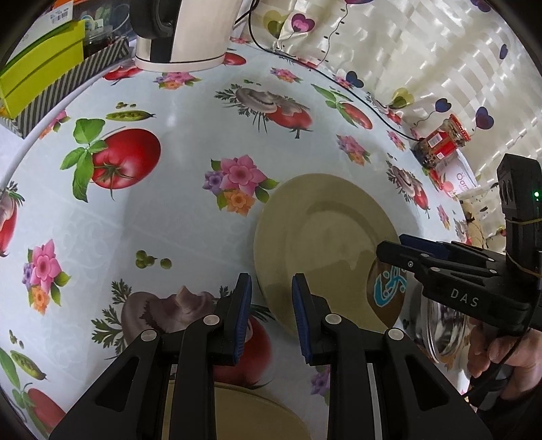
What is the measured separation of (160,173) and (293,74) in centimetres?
29.5

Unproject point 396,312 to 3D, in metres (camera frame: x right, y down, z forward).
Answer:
(0.109, 0.074, 0.145)

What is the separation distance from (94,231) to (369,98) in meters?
0.54

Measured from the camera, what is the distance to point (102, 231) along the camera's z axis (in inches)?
4.37

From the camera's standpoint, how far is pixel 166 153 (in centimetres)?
15.0

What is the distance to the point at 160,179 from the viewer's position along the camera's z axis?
0.14 meters

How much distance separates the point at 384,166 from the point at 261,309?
0.856 ft

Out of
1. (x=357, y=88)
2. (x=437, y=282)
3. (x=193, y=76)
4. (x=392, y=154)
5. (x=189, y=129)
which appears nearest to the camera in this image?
(x=437, y=282)

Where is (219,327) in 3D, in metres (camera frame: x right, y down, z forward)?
(-0.019, 0.038, 0.071)

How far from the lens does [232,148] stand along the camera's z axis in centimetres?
17.4

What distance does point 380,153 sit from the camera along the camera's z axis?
27.3 cm

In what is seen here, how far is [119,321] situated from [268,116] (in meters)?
0.23

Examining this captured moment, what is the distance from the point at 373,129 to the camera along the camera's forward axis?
304 millimetres

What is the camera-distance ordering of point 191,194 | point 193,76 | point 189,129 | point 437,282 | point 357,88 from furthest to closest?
point 357,88 > point 193,76 > point 189,129 > point 191,194 > point 437,282

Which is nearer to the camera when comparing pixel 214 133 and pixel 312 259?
pixel 312 259

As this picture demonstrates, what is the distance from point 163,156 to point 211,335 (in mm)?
142

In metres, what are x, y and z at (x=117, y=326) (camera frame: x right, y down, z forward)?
(-0.096, 0.063, 0.094)

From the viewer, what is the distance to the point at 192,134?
6.54 inches

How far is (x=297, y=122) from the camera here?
8.81 inches

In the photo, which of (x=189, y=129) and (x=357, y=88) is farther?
(x=357, y=88)

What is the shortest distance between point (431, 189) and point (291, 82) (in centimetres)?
32.7

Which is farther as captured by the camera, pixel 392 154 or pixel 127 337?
pixel 392 154

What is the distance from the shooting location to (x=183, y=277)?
12.3 centimetres
